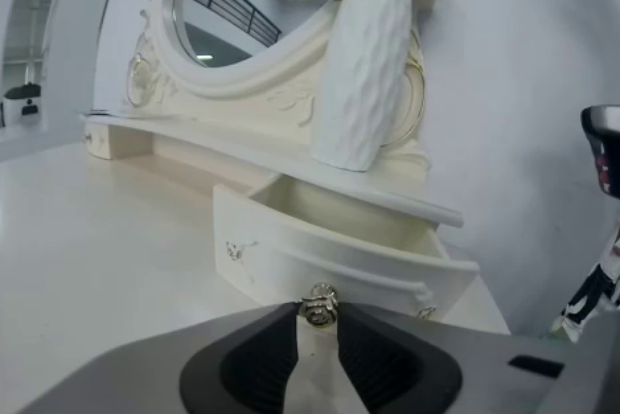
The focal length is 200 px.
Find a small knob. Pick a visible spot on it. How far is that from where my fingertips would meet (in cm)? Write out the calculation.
Where the fingertips would meet: pixel (332, 298), depth ≈ 11.0 cm
Small knob: pixel (319, 306), depth ≈ 8.8 cm
Forward = object depth − fingertip depth = 8.8 − 11.0 = -2.2 cm
Right of the fingertips ≈ -0.8 cm
Down from the fingertips ≈ -0.7 cm
Distance = √(forward² + right² + down²) = √((-2.2)² + (-0.8)² + (-0.7)²) = 2.4 cm
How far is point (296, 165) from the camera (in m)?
0.160
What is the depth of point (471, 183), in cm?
27.4
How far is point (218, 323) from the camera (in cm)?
6.1
